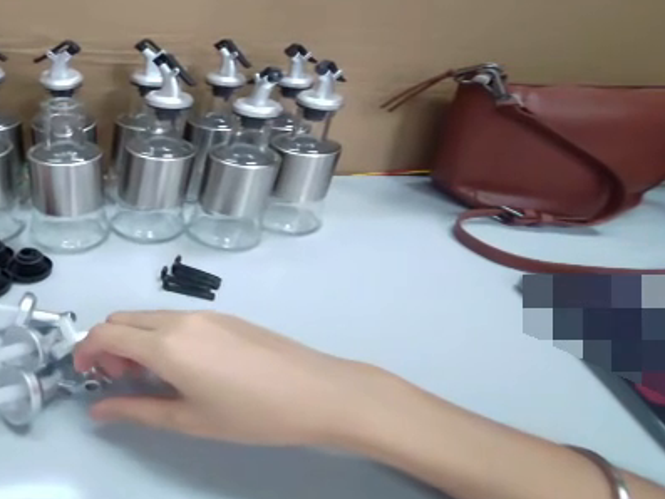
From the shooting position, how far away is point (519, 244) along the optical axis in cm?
55.2

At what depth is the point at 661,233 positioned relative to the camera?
0.635 metres

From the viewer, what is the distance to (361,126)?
56.3 cm

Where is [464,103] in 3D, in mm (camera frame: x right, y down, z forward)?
(110, -170, 513)

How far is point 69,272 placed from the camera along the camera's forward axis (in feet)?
1.161

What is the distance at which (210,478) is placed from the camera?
26.9cm

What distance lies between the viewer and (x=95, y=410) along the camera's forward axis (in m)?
0.256

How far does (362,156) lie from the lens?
598 mm

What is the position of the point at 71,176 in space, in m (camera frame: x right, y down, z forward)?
(-0.176, -0.063, 0.334)

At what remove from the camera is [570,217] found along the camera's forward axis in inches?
22.99

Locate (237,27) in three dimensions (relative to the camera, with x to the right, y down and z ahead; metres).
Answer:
(-0.073, -0.248, 0.424)

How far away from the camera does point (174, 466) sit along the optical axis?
10.55 inches
